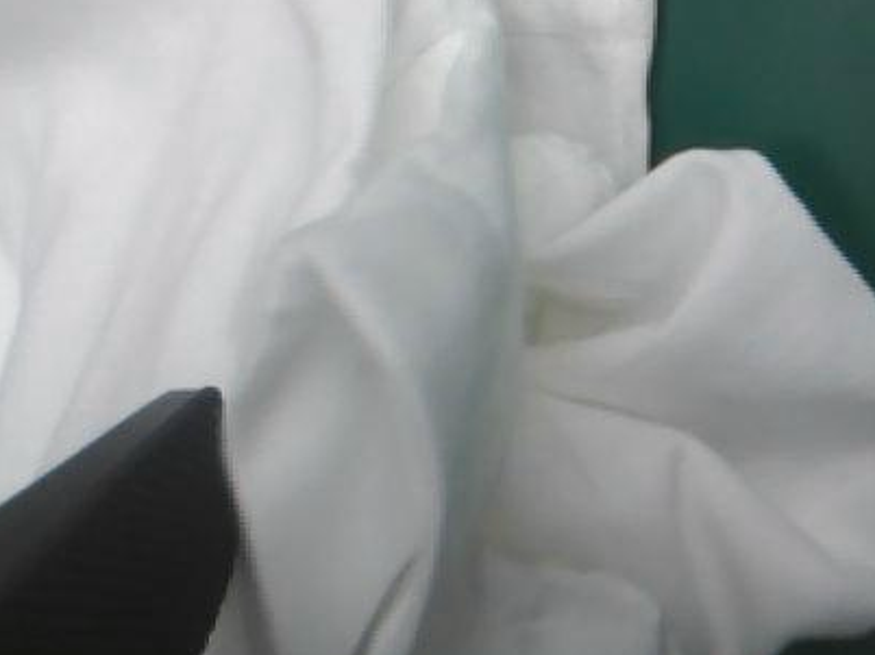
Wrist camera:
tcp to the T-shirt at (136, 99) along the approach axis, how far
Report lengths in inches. 2.6 inches ahead.
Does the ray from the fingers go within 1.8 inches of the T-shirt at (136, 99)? No
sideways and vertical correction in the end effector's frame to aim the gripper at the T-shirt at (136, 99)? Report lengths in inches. It's 2.8 inches to the left and 0.9 inches up in the gripper's frame.
